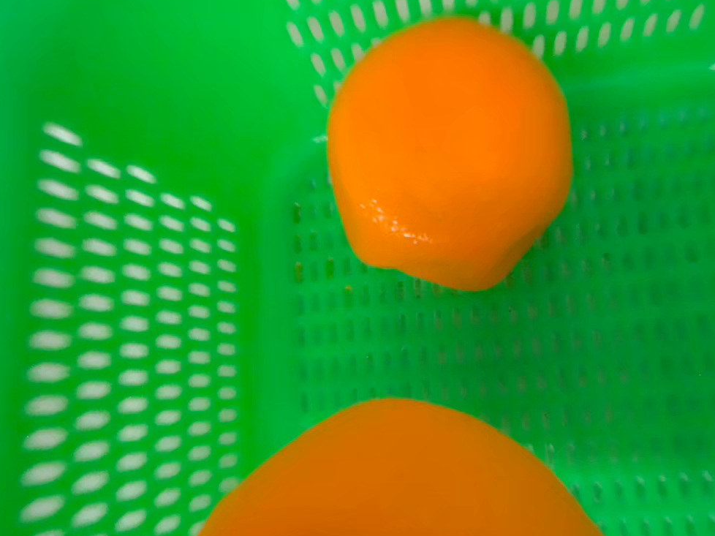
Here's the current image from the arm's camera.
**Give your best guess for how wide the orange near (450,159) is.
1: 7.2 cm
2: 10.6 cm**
1: 7.2 cm

